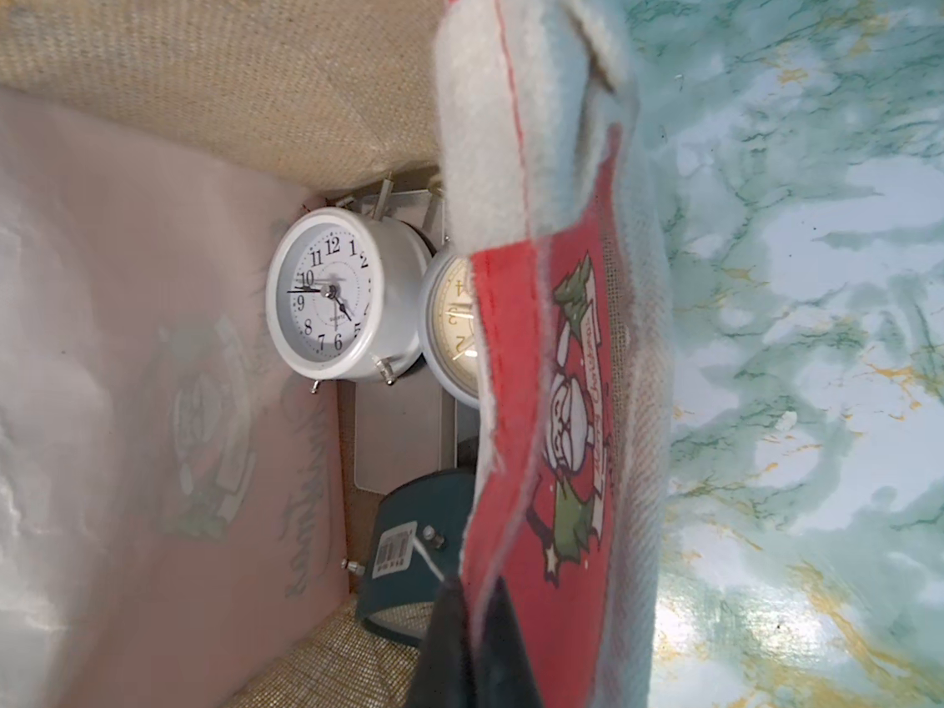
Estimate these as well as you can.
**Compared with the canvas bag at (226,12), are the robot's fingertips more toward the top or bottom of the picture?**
The robot's fingertips are closer to the bottom edge than the canvas bag at (226,12).

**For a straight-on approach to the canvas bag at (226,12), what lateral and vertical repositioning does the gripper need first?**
Shift it 2.3 in left and 3.3 in up.

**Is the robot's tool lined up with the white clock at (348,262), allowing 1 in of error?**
no

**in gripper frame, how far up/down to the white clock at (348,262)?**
Move 1.0 in down.

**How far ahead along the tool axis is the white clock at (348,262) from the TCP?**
I'd say 7.7 in.

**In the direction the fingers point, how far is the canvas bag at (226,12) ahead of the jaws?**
About 3.9 in.

